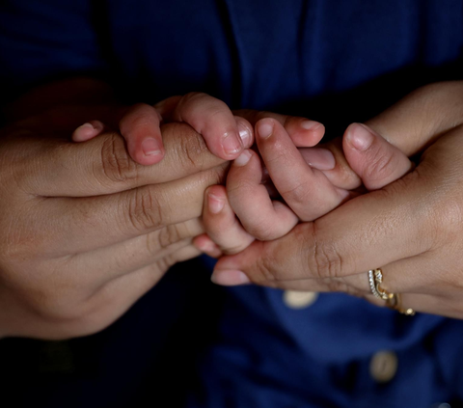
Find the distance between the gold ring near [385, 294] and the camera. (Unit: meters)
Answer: The depth is 0.231 meters.
